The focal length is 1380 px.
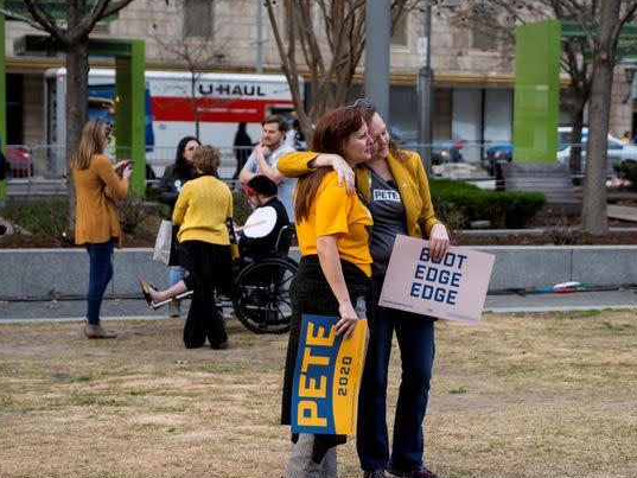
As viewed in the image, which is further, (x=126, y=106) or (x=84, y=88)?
(x=126, y=106)

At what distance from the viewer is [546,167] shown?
23388 mm

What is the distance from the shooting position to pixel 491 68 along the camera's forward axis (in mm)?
53657

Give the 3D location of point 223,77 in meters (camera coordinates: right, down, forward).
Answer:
(-2.79, -4.75, 40.82)

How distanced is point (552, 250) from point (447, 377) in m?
5.15

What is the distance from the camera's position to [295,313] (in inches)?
233

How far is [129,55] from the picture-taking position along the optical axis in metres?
26.2

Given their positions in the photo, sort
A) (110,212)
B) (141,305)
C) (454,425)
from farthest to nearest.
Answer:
(141,305) → (110,212) → (454,425)

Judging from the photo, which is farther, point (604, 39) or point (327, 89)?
point (327, 89)

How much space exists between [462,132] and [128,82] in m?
30.5

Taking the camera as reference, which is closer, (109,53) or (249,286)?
(249,286)

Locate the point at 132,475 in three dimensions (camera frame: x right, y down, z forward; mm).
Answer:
(-875, 1110, 6511)

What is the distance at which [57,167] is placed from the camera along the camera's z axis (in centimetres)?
2863

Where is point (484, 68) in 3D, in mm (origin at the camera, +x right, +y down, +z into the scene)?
(6545, -6733, 54382)

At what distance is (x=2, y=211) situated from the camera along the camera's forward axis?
63.2 feet

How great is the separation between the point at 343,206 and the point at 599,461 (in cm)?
205

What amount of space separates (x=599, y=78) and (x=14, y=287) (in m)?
7.57

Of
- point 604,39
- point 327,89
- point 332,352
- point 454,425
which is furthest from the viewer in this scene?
point 327,89

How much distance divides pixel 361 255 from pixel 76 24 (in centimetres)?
1124

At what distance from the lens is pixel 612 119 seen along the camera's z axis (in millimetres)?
57249

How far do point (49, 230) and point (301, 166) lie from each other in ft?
32.6

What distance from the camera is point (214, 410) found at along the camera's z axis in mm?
8088

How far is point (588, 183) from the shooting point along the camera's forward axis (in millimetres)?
16926
